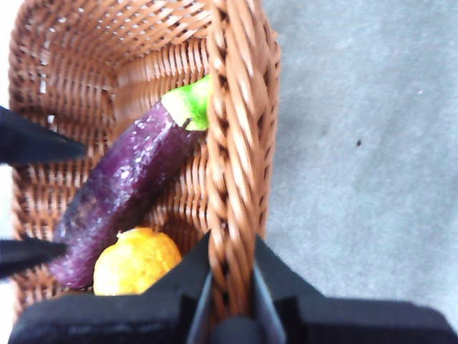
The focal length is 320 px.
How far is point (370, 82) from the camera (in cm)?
20.8
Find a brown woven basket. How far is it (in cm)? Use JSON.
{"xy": [93, 62], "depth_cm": 23.0}
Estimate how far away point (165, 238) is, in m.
0.177
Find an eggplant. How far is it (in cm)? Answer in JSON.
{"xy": [148, 154], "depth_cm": 17.4}
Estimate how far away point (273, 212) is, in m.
0.231
